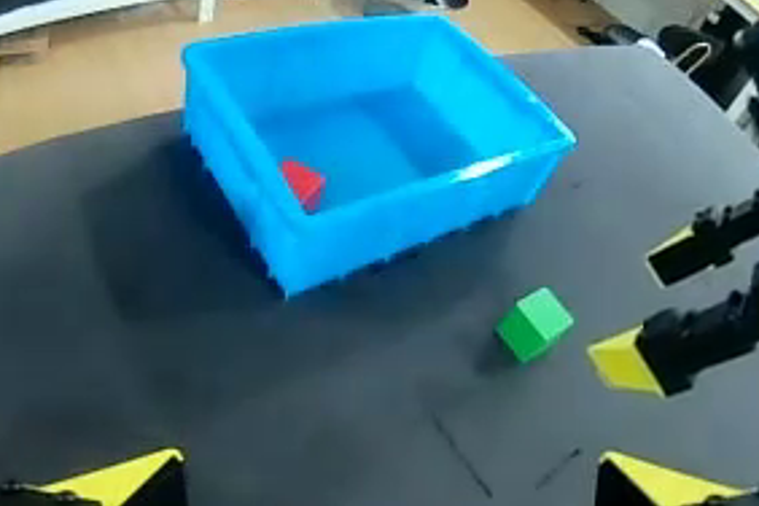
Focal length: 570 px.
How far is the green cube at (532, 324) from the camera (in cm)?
34.9
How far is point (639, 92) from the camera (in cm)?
64.6
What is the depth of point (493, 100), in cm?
42.3
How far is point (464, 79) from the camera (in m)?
0.441
